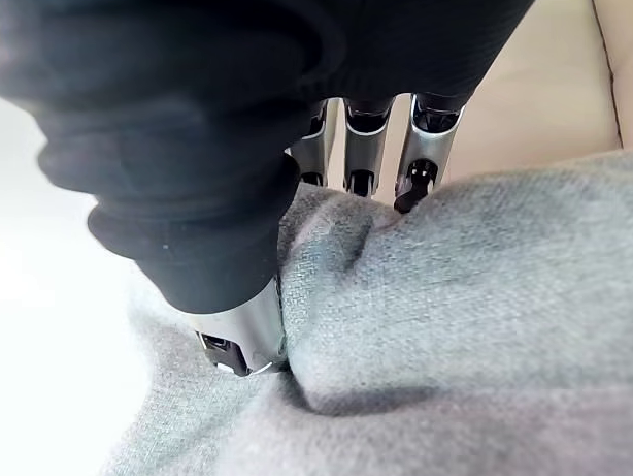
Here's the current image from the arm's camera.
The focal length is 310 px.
1. depth of point (230, 450)
3 inches.
2. Point (584, 314) closer than 1 inch to the lens?
No.
3. From the camera's viewpoint, is point (593, 260) closer in than point (198, 78)?
No.
4. What distance is point (154, 399) from the camera at?
4 inches.
5. How far away from the viewer does point (438, 243) sit?
3 inches.
